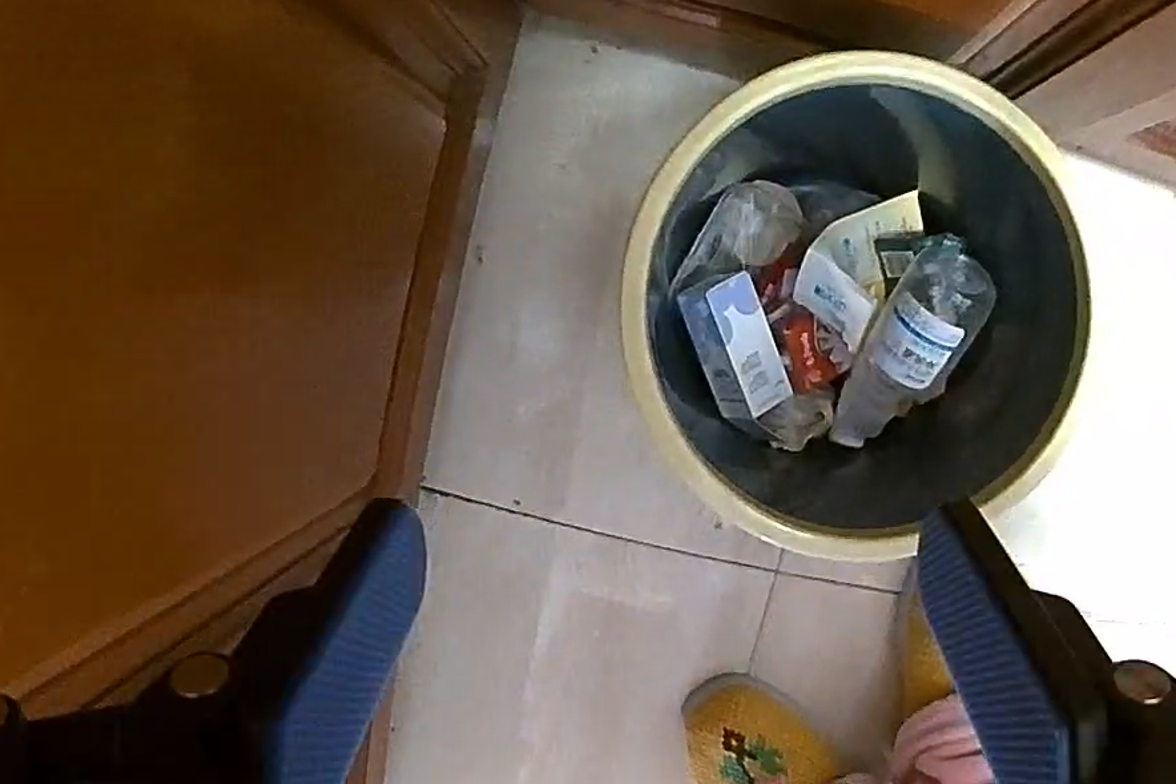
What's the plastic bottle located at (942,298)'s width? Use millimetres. I'd put it at 54 mm.
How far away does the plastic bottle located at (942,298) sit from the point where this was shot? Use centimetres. Estimated at 46.0 cm.
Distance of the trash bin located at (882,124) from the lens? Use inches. 18.4 in, roughly.
